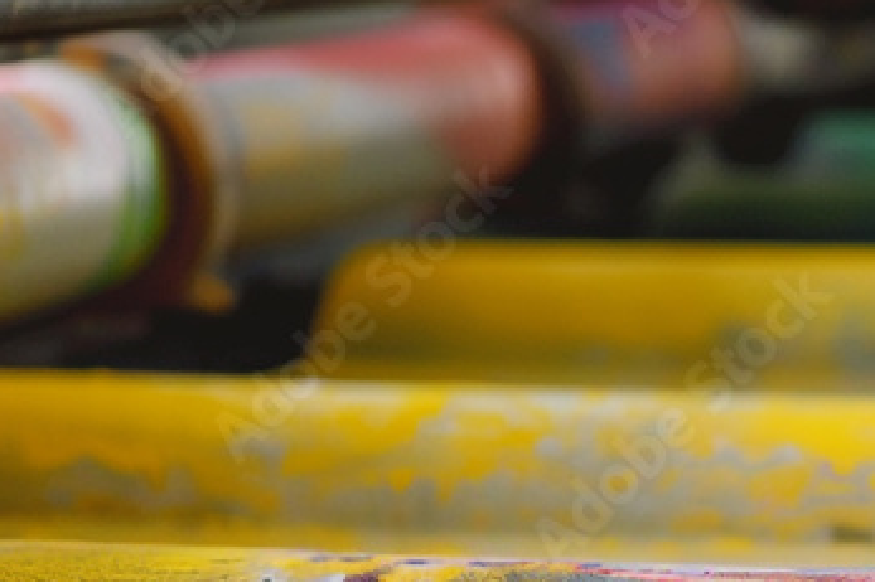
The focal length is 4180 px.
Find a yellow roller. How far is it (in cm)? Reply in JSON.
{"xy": [588, 472], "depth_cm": 179.6}
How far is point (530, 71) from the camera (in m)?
2.492
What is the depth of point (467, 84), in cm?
240.0
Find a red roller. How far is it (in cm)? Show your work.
Pixel: (369, 122)
Edge pixels: (215, 154), (538, 89)
Span in the image = √((538 - 215)² + (154 - 89)²) = 329 px
Real span ≈ 18.1 cm
Depth = focal length × real span / span in the image = 4180 × 18.1 / 329 = 230.0 cm
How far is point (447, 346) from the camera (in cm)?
225.8
